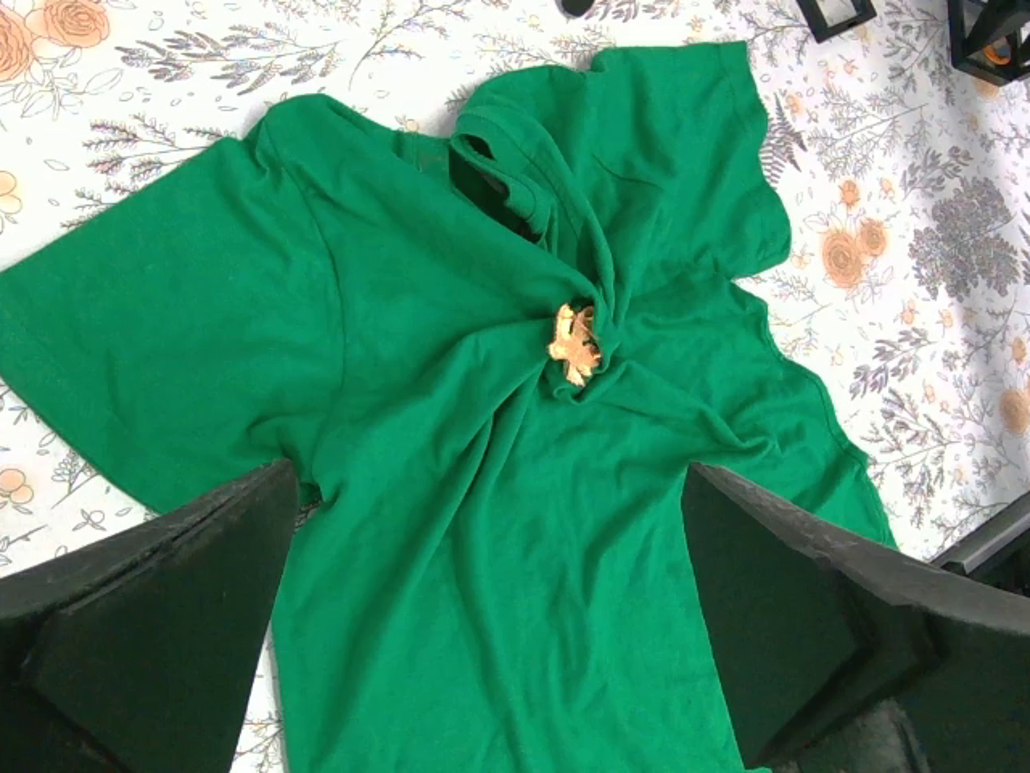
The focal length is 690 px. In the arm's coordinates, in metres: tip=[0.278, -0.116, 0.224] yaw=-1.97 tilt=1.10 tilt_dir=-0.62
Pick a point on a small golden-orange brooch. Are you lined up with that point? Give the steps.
Small golden-orange brooch: at (573, 343)
Going straight down, the gripper lands at: (330, 500)
Error right in the image ~ 0.125 m
Error up in the image ~ 0.085 m
Image right, in the arm's axes = (cos(yaw), sin(yaw)) = (cos(-1.97), sin(-1.97)) = (-0.389, -0.921)
Image up, in the arm's axes = (-sin(yaw), cos(yaw)) = (0.921, -0.389)
Move = error right * image right + error up * image up = 0.125 * (-0.389, -0.921) + 0.085 * (0.921, -0.389) = (0.030, -0.148) m
Goal = tip + move = (0.278, -0.116) + (0.030, -0.148) = (0.308, -0.264) m
Distance to move = sqrt(0.030**2 + (-0.148)**2) = 0.151 m
Lined up (within 0.02 m)? 0.151 >= 0.02, so no
